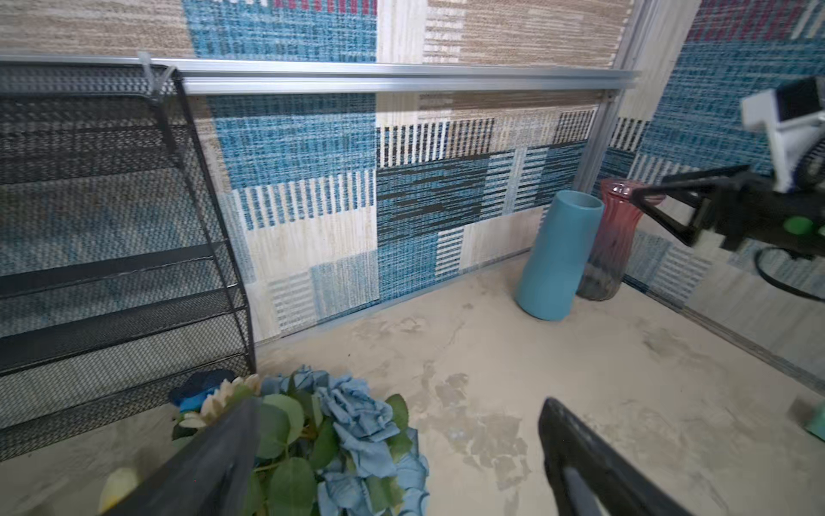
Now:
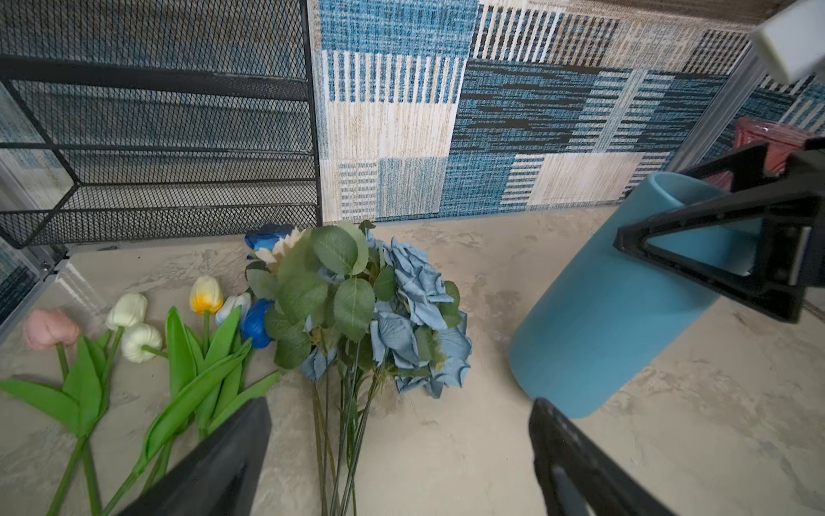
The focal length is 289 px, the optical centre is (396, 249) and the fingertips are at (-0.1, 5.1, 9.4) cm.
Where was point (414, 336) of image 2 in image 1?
[365, 487]
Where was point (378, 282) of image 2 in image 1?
[318, 444]
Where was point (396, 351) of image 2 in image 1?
[350, 509]
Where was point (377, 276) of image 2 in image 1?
[316, 436]
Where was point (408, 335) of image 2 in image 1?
[357, 491]
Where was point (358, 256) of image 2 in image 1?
[291, 425]
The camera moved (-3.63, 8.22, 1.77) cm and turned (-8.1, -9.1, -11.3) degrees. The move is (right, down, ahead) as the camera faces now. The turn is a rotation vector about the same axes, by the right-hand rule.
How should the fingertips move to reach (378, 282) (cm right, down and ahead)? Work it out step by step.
In image 1: (318, 444)
Lens distortion: small, but non-square pixels can throw off triangulation
Depth ≈ 25.1 cm
Right of the camera ≈ -1.6 cm
Down from the camera ≈ 2.7 cm
From the fingertips = (right, down, depth) - fingertips = (-1.6, 2.7, 25.1) - (-0.1, 5.1, 9.4) = (-1.5, -2.4, 15.7) cm
Between the fingers? no
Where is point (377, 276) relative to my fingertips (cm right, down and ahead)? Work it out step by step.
In image 1: (316, 436)
Lens distortion: small, but non-square pixels can throw off triangulation
Depth ≈ 27.6 cm
Right of the camera ≈ -1.9 cm
Down from the camera ≈ 2.4 cm
From the fingertips = (right, down, depth) - fingertips = (-1.9, 2.4, 27.6) - (-0.1, 5.1, 9.4) = (-1.8, -2.7, 18.2) cm
Between the fingers? no
